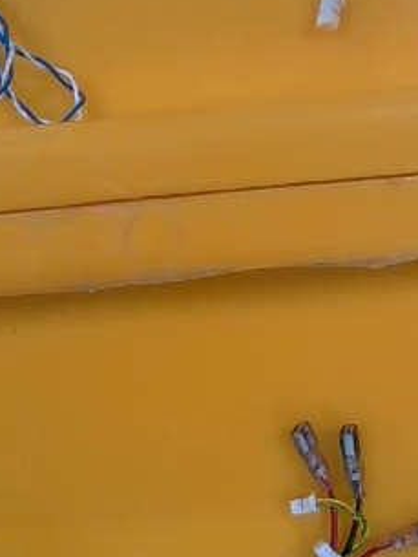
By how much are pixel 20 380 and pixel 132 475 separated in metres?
0.044

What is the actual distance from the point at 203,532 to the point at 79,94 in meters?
0.132

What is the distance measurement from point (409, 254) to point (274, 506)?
0.346 ft

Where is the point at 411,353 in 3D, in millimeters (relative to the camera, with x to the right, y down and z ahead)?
(60, 22, 211)

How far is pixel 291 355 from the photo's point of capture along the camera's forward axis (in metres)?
0.211

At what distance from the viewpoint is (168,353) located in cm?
21.1

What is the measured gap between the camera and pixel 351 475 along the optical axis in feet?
0.692

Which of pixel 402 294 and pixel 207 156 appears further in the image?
pixel 402 294

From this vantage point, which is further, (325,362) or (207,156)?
(325,362)

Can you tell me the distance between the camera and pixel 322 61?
0.664 ft

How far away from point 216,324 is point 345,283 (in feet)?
0.127

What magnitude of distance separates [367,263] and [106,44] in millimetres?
98

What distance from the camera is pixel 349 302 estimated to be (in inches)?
8.25

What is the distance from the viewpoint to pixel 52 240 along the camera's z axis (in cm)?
14.3

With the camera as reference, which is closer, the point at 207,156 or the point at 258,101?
the point at 207,156

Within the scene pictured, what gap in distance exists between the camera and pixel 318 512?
21.5 cm

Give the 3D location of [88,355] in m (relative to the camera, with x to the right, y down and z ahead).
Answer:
(-0.035, 0.023, 0.210)

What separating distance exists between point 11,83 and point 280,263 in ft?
0.324

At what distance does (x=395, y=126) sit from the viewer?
14.2cm

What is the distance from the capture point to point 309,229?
143mm

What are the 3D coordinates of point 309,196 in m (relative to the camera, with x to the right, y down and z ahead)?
(0.019, -0.015, 0.142)
